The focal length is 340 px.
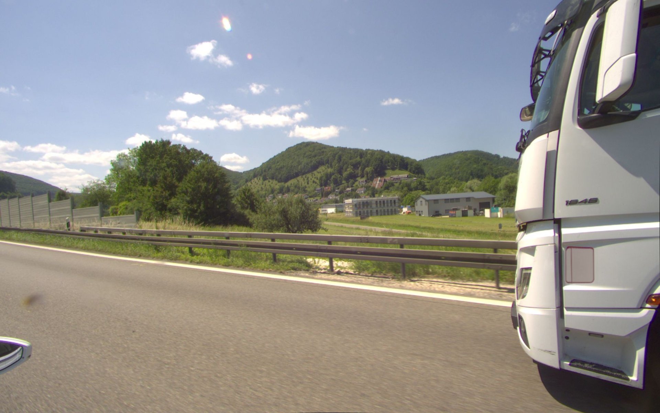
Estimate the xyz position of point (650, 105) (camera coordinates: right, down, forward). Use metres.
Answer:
(2.24, -0.72, 2.36)

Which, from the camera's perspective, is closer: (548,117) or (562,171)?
(562,171)

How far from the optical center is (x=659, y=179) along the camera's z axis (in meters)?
2.37

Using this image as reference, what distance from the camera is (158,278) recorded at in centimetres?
806

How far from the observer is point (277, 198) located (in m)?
49.3

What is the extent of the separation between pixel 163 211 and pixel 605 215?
198 ft

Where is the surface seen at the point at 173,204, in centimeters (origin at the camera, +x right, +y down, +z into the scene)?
(-2556, -134, 5487)

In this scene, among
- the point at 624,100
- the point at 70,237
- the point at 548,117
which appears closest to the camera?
the point at 624,100

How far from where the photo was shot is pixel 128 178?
76253mm

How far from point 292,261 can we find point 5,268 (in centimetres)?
828

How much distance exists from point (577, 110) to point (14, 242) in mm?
25274

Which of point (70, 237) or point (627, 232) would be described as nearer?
point (627, 232)

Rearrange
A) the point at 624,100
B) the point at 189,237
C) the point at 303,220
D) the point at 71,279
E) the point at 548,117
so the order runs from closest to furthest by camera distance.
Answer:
1. the point at 624,100
2. the point at 548,117
3. the point at 71,279
4. the point at 189,237
5. the point at 303,220

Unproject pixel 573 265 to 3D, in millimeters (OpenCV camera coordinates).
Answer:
(1874, 392, 2596)

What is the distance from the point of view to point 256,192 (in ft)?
248

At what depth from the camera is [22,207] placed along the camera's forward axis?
2882cm

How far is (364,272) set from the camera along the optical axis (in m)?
8.87

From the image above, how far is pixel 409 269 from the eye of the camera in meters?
8.42

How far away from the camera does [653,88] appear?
2.23 metres

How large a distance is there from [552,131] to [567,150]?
689mm

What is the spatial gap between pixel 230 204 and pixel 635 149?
179 ft

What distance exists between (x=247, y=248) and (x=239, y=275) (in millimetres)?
1506

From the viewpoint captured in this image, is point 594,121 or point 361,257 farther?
point 361,257
